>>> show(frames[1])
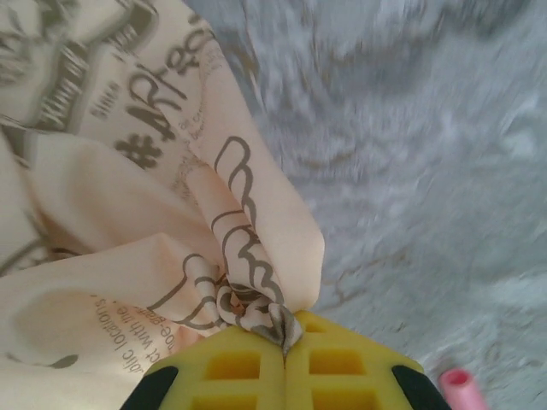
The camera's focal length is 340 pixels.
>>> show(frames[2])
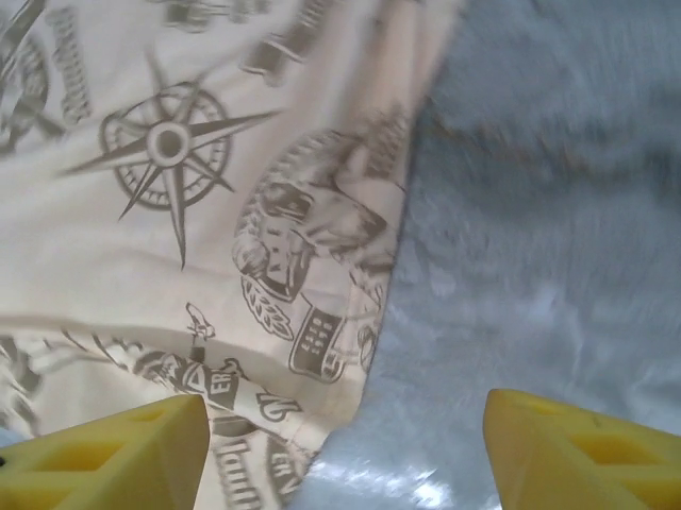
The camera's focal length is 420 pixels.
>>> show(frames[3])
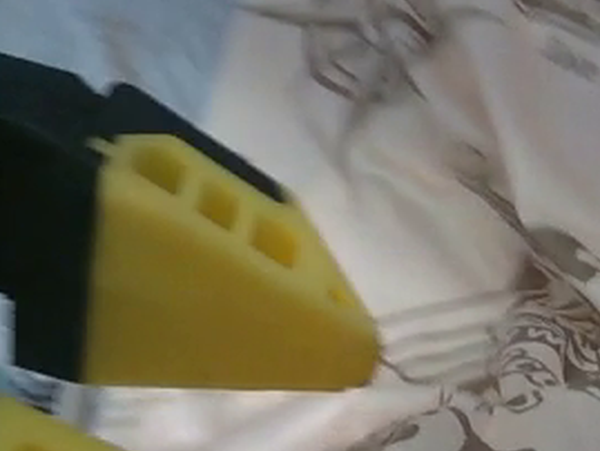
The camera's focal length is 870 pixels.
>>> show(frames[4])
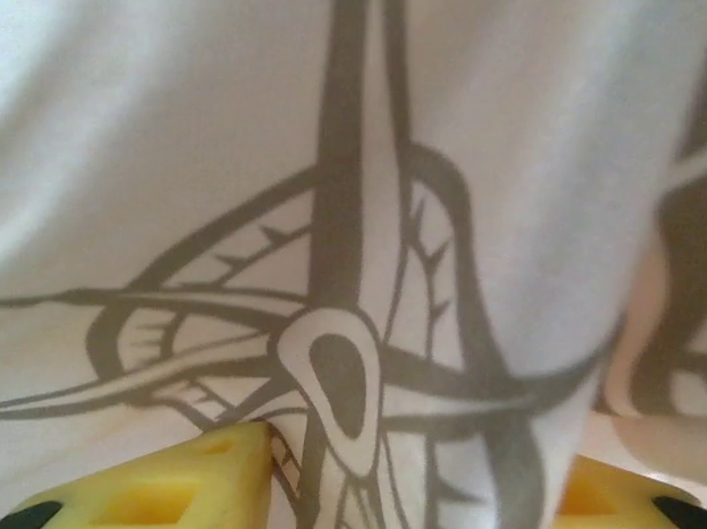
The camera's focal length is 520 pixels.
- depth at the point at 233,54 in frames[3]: 35 centimetres.
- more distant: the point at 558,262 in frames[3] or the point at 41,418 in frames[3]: The point at 558,262 in frames[3].
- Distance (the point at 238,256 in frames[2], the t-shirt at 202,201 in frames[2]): 4 centimetres.
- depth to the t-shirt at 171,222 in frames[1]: 16 centimetres.
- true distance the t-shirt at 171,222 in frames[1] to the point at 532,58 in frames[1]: 29 centimetres.
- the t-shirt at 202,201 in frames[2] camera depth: 22 centimetres.
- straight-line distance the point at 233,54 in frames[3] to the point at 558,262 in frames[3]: 16 centimetres.
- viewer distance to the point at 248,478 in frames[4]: 8 centimetres.
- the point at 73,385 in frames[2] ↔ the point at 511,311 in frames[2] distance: 23 centimetres.
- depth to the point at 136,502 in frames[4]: 7 centimetres.
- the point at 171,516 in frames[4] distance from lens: 7 centimetres.
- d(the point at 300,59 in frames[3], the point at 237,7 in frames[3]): 4 centimetres.
